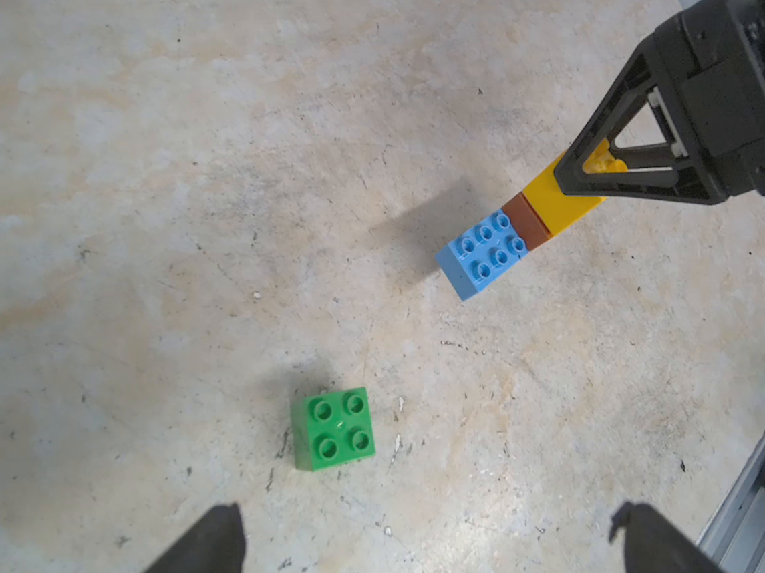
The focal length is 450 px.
**Question:** What side-to-side motion aligns the claw with the green brick located at [329, 419]? Use a full sentence.
**Answer:** For the fingers to line up with the green brick located at [329, 419], the hand should shift 41 mm left.

**Question:** How far is the yellow brick located at [560, 210] from the end of the gripper fingers? Use a full sentence.
**Answer:** The yellow brick located at [560, 210] sits 198 mm from the gripper's fingertips.

**Question:** Forward distance along the gripper's axis, fingertips to the green brick located at [329, 419]? Use a full sentence.
**Answer:** Only counting the approach direction, the green brick located at [329, 419] is forward of the fingertip plane by 93 mm.

